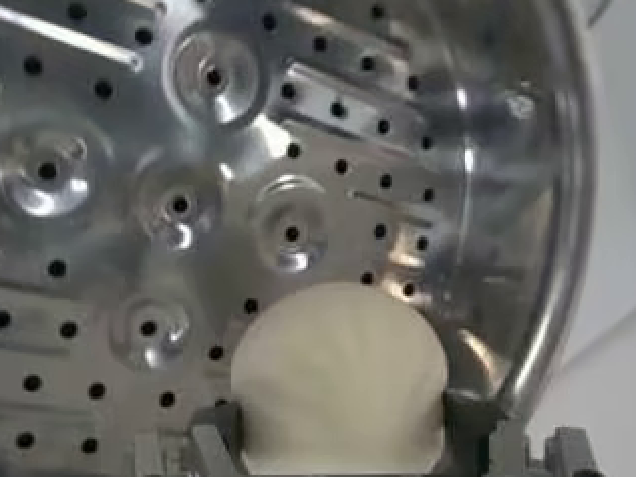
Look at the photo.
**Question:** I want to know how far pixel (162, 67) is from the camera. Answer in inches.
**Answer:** 10.0 inches

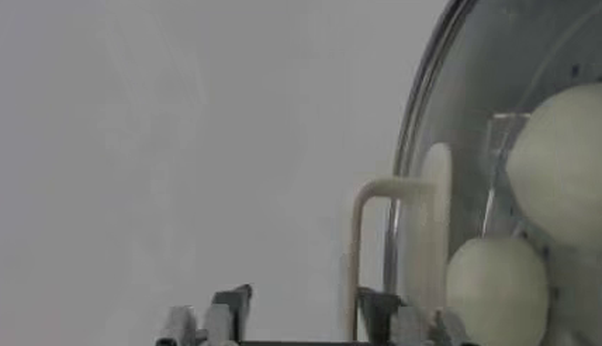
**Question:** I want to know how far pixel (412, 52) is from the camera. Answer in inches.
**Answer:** 21.4 inches

